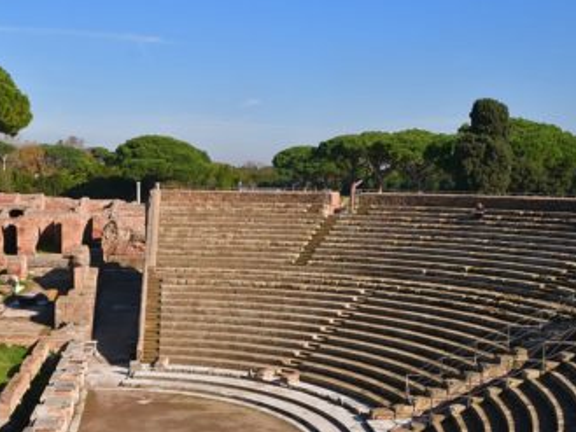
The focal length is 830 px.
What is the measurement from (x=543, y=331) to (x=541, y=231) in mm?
6429

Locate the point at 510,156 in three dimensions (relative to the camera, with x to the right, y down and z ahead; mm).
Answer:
(12736, -3379, 48518)

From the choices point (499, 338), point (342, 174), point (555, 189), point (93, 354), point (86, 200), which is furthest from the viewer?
point (342, 174)

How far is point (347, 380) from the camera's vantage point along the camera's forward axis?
2048 cm

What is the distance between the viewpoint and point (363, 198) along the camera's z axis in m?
30.6

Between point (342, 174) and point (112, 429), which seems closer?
point (112, 429)

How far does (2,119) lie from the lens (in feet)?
93.4

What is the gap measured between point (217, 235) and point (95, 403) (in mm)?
9898

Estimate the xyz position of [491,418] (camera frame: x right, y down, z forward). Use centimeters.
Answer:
(387, 387, 1581)

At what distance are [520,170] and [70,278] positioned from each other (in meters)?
29.8

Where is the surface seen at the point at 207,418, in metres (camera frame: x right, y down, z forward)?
(-1.86, 4.69, 18.96)

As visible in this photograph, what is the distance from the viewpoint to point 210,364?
74.4 ft

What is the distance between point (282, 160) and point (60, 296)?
52.9 m

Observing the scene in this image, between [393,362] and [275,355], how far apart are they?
3654mm

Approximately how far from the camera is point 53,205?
4207cm

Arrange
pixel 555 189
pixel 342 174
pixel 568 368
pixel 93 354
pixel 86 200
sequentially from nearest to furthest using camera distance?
pixel 568 368
pixel 93 354
pixel 86 200
pixel 555 189
pixel 342 174

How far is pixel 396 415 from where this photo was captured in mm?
17739

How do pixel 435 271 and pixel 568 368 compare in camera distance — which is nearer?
pixel 568 368

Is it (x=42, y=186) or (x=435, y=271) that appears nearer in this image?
(x=435, y=271)

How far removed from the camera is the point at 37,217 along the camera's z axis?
38.6m

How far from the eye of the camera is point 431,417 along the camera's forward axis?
17.0 m

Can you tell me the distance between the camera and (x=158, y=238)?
28.7 m

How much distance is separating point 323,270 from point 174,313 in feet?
15.9
